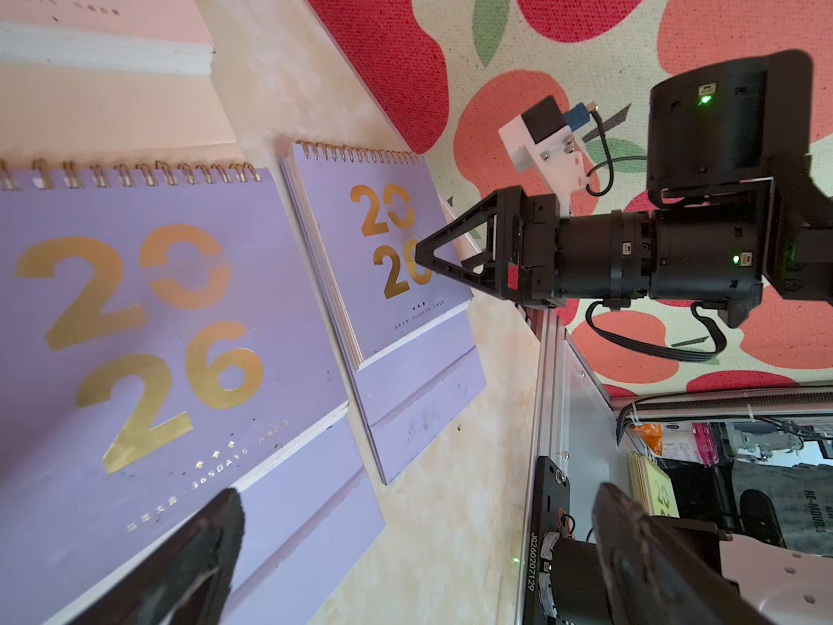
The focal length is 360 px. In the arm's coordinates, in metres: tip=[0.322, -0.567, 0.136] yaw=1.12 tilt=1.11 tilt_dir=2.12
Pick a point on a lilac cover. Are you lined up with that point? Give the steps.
Lilac cover: pixel (26, 524)
Going straight down, the gripper lands at: (234, 481)
Offset right in the picture ≈ -0.067 m
Offset up in the picture ≈ -0.009 m
Picture right, in the arm's axes = (cos(yaw), sin(yaw)) = (cos(1.12), sin(1.12)) = (0.436, 0.900)
Picture up, in the arm's axes = (-sin(yaw), cos(yaw)) = (-0.900, 0.436)
Move = offset right · picture right + offset up · picture up = -0.067 · (0.436, 0.900) + (-0.009) · (-0.900, 0.436) = (-0.021, -0.064) m
New position = tip + move = (0.322, -0.567) + (-0.021, -0.064) = (0.301, -0.631) m
Length of the move = √((-0.021)² + (-0.064)²) = 0.067 m
Lined up (within 0.02 m)? 0.067 ≥ 0.02, so no
